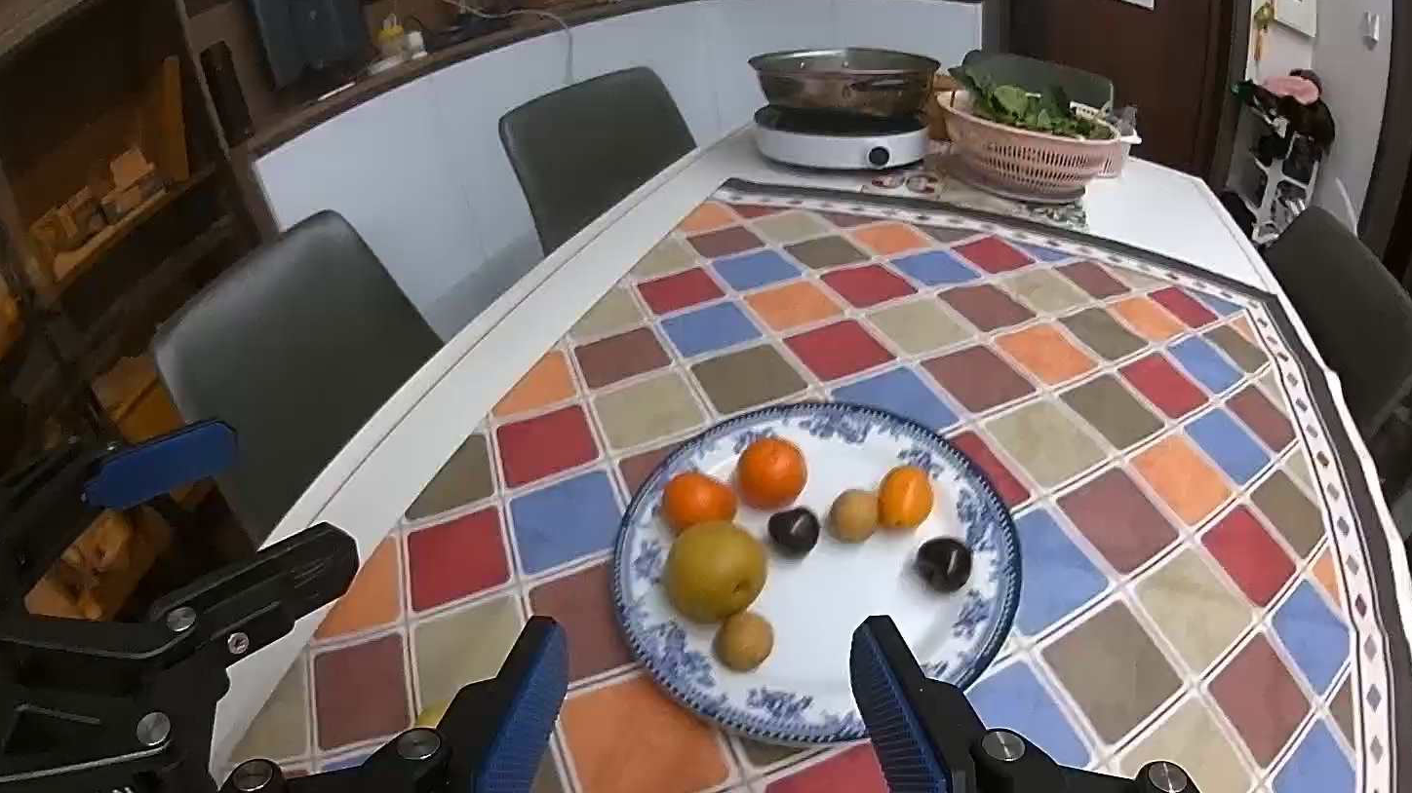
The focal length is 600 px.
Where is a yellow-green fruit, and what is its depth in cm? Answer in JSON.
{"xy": [713, 576], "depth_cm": 27.4}
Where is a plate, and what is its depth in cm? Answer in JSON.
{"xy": [795, 698], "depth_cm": 25.9}
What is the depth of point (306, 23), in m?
0.809
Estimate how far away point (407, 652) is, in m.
0.307
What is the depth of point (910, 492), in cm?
31.0
